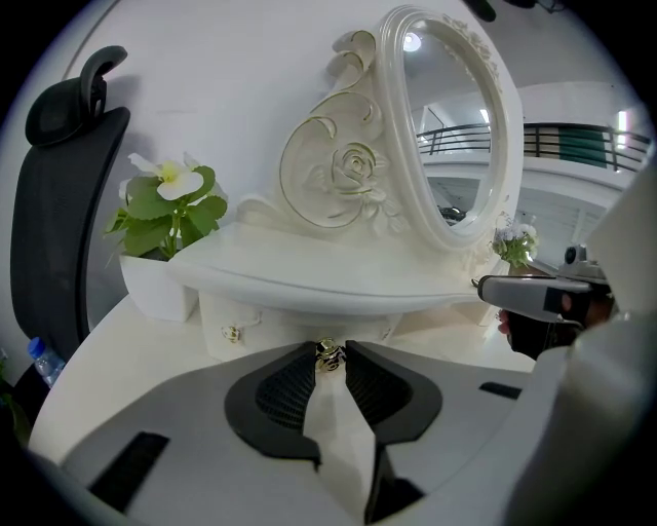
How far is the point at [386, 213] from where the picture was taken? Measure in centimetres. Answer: ~22.0 centimetres
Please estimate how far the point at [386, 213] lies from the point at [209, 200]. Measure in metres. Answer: ~0.219 metres
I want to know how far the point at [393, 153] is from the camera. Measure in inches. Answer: ~7.1 inches
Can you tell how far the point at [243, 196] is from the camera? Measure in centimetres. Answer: ~15.8 centimetres
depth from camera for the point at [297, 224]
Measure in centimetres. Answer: ~18.3 centimetres
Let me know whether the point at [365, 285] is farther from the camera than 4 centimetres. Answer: yep
